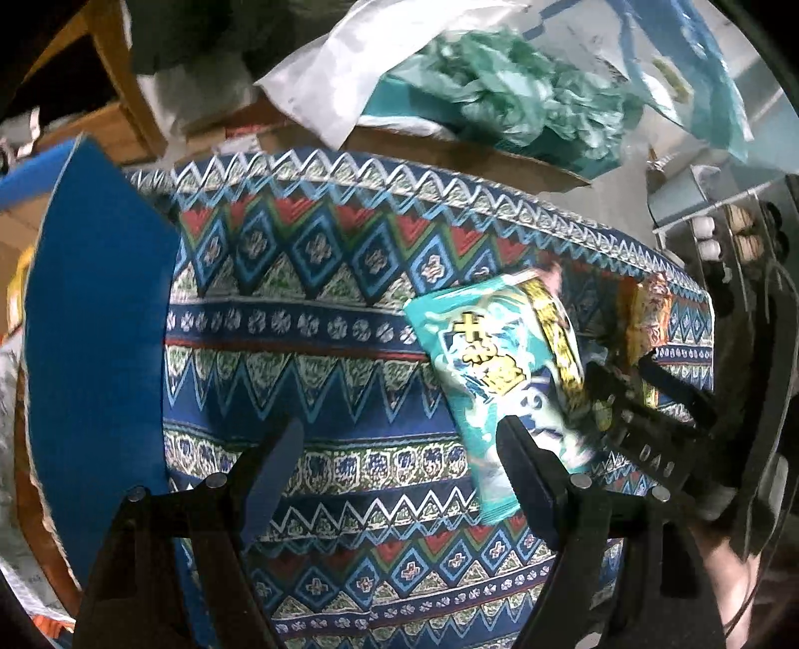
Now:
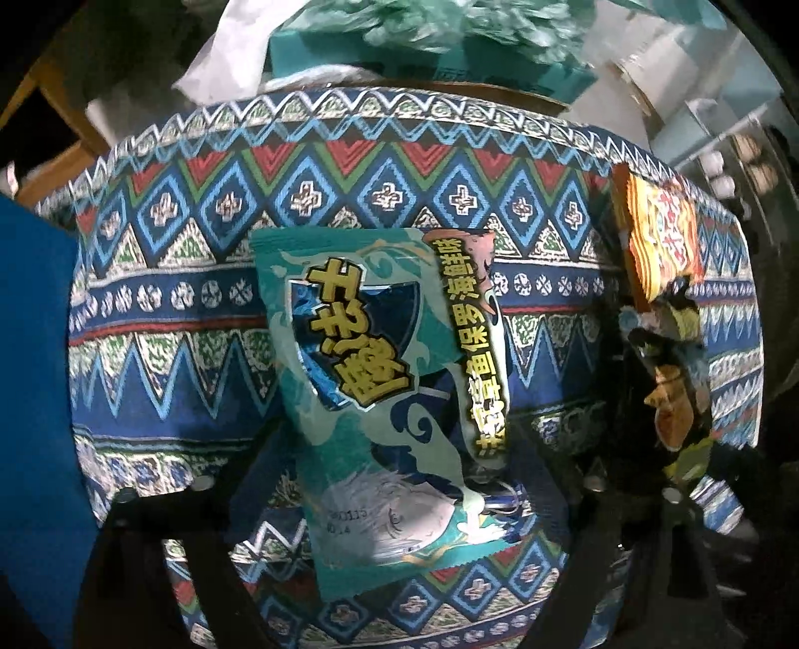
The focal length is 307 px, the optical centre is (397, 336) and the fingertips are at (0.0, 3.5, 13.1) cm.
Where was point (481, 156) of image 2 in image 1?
[542, 254]
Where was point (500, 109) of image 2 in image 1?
[560, 219]
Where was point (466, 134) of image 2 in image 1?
[537, 237]
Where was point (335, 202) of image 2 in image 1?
[452, 276]
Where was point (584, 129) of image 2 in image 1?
[608, 232]
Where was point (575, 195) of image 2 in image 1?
[591, 285]
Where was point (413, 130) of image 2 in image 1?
[506, 230]
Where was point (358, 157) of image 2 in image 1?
[470, 244]
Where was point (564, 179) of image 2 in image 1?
[587, 274]
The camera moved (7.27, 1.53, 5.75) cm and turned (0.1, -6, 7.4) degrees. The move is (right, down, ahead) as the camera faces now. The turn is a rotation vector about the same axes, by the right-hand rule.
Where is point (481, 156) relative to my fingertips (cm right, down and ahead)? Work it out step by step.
In image 1: (542, 254)
Lens distortion: too large to triangulate
Depth by eye ~ 12.4 cm
Right of the camera ~ 4.0 cm
Down from the camera ~ -8.6 cm
Offset = (right, down, depth) - fingertips = (4.0, -8.6, 12.4) - (0.0, 3.5, 13.1) = (4.0, -12.1, -0.7) cm
Is that point where the fingertips would close? no
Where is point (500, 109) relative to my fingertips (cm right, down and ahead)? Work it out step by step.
In image 1: (560, 219)
Lens distortion: too large to triangulate
Depth by eye ~ 11.9 cm
Right of the camera ~ 5.3 cm
Down from the camera ~ -11.7 cm
Offset = (right, down, depth) - fingertips = (5.3, -11.7, 11.9) - (0.0, 3.5, 13.1) = (5.3, -15.2, -1.2) cm
Is that point where the fingertips would close? no
